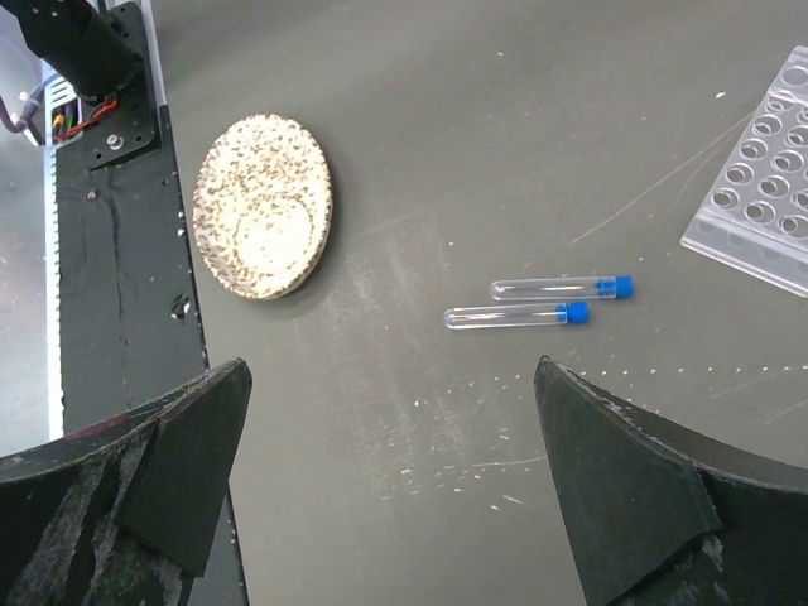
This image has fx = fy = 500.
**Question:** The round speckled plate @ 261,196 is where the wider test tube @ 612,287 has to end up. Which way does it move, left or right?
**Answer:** left

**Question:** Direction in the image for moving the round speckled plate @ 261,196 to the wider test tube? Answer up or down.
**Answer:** down

